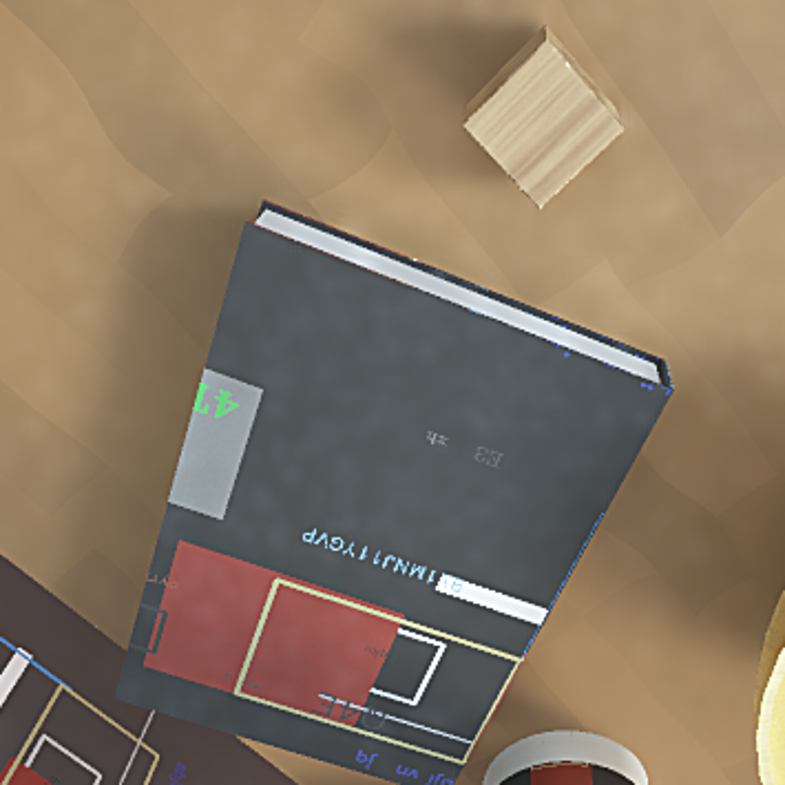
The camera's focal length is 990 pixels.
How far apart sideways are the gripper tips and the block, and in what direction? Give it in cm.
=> 2.5 right
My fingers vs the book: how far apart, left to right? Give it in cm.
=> 2.1 left
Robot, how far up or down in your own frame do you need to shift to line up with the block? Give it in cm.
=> 4.1 up
